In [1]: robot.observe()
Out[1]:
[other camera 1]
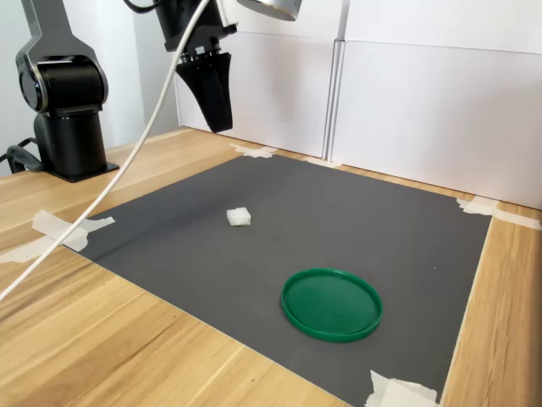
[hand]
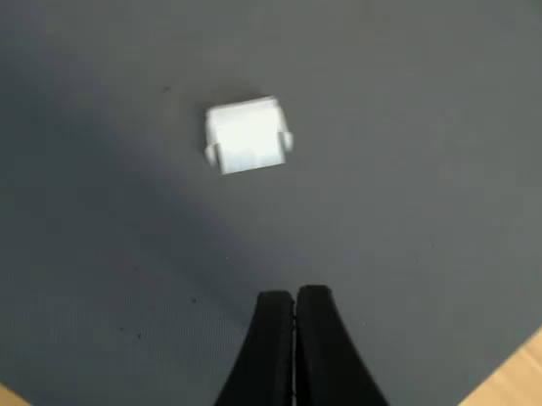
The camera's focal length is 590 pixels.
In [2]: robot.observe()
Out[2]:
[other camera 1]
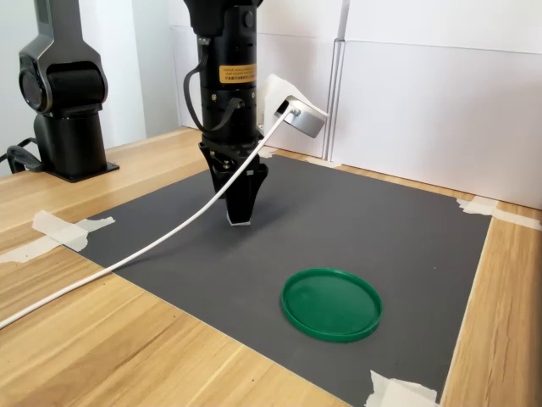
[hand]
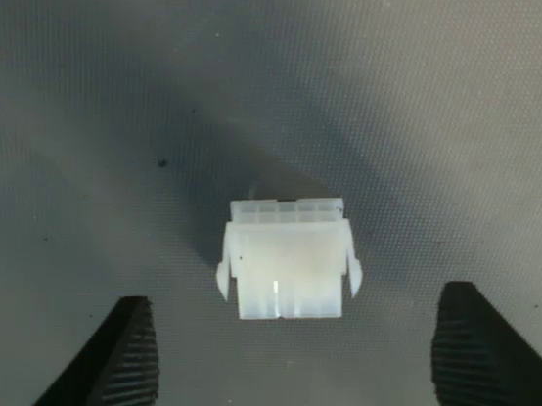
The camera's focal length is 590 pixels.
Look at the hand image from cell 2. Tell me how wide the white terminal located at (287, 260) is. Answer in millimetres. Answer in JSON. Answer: {"estimate_mm": 27}
